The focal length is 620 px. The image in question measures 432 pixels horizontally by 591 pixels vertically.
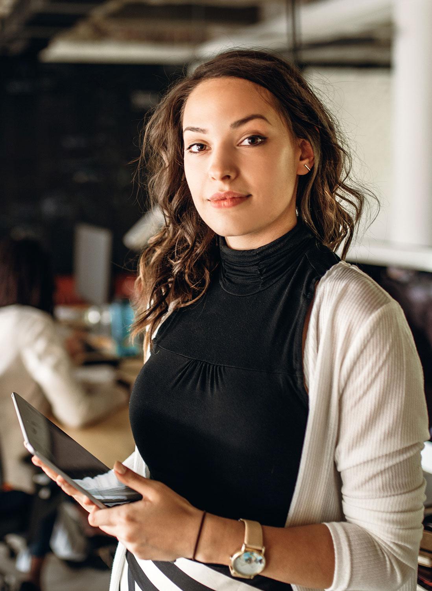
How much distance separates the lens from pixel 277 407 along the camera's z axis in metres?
0.88

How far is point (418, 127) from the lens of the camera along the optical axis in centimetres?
340

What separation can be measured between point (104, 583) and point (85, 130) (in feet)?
13.1

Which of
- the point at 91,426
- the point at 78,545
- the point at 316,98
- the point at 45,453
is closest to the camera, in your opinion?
the point at 45,453

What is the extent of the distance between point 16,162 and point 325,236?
4893 mm

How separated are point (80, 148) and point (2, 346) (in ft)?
11.8

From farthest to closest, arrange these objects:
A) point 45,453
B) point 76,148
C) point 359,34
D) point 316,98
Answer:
1. point 76,148
2. point 359,34
3. point 316,98
4. point 45,453

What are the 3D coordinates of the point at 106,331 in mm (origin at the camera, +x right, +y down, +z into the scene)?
(-664, 215, 3736)

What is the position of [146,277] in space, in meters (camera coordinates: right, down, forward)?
(-0.14, -0.04, 1.25)

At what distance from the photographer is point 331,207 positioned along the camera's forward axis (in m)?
1.05

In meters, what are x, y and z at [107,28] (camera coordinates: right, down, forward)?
(-0.93, -2.28, 5.30)

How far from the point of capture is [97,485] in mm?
883

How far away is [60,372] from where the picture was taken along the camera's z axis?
7.64 feet

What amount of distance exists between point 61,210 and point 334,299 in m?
5.00

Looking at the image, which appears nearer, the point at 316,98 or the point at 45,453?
the point at 45,453

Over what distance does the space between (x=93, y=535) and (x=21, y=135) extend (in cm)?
368

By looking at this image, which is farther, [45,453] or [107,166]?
[107,166]

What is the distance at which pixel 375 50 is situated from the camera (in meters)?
4.70

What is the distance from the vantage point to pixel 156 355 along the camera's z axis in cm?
108

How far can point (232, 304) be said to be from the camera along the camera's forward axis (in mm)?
1026

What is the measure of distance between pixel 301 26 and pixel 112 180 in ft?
6.83

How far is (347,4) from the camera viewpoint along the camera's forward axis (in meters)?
4.52

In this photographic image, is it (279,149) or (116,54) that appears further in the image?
(116,54)
